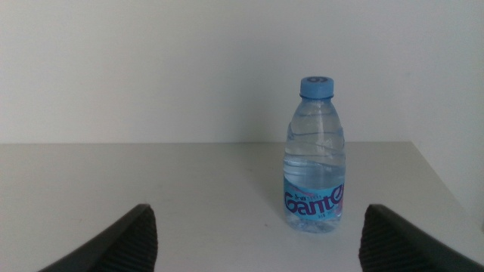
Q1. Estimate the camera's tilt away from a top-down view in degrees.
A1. 66

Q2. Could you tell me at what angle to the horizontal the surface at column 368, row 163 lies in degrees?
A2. 0

